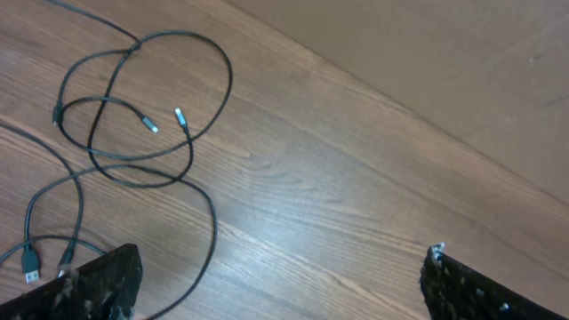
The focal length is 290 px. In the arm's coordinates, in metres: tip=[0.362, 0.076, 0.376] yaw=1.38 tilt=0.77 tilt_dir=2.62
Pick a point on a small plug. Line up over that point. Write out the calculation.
Small plug: pixel (30, 259)
Where the gripper would land: (210, 243)
Offset right in the image: about -0.230 m
Offset up in the image: about -0.021 m
Image right, in the arm's axes = (cos(yaw), sin(yaw)) = (cos(1.38), sin(1.38)) = (0.190, 0.982)
Image up, in the arm's axes = (-sin(yaw), cos(yaw)) = (-0.982, 0.190)
Move = offset right * image right + offset up * image up = -0.230 * (0.190, 0.982) + (-0.021) * (-0.982, 0.190) = (-0.023, -0.230) m
New position = tip + move = (0.362, 0.076) + (-0.023, -0.230) = (0.339, -0.154) m
Distance to move = sqrt((-0.023)^2 + (-0.230)^2) = 0.231 m
Lined up before moving (within 0.02 m)? 0.231 >= 0.02, so no
